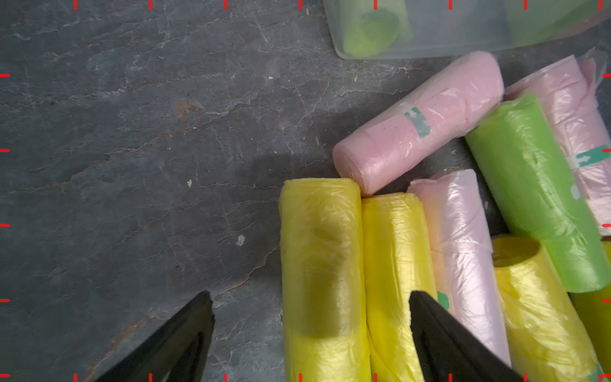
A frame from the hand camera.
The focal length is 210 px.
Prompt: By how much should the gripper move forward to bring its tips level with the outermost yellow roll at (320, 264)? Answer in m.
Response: 0.034 m

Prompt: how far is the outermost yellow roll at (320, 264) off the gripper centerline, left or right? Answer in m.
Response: 0.008 m right

